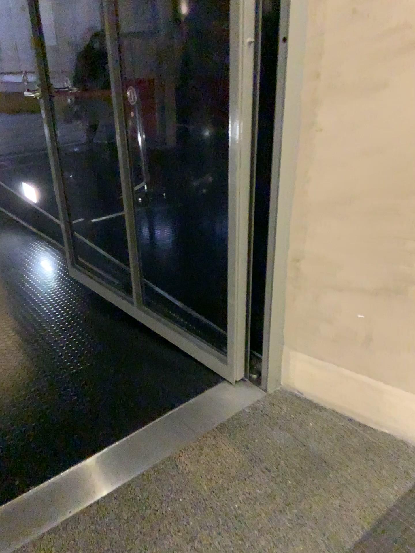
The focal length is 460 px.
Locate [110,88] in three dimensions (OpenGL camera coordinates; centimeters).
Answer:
(-39, 74, -187)

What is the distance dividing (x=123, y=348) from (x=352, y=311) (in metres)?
1.11

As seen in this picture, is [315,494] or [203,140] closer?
[315,494]

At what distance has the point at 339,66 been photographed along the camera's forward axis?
50.2 inches

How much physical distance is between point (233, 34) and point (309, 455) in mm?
1409

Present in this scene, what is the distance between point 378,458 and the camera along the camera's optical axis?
1565 millimetres

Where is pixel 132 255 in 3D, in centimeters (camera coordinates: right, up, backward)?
(-36, 8, -222)

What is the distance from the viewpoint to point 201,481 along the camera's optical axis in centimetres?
149

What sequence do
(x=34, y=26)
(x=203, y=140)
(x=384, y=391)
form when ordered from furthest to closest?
1. (x=34, y=26)
2. (x=203, y=140)
3. (x=384, y=391)

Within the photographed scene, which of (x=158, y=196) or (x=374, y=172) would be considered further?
(x=158, y=196)

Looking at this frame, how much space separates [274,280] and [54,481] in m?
1.00

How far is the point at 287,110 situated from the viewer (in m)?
1.35

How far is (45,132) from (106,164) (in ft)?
1.35

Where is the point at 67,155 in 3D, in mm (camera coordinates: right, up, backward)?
(-750, 618, -2469)

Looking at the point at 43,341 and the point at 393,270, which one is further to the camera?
the point at 43,341

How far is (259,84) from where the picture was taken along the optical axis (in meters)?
1.36

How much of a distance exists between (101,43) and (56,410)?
148 centimetres

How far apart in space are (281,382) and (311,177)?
87cm

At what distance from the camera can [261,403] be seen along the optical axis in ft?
5.94

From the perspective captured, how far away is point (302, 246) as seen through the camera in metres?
1.57

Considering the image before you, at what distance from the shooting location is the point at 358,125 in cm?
131

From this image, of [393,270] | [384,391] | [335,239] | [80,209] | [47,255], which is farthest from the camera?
[47,255]

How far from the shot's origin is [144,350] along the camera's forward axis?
2.16 meters
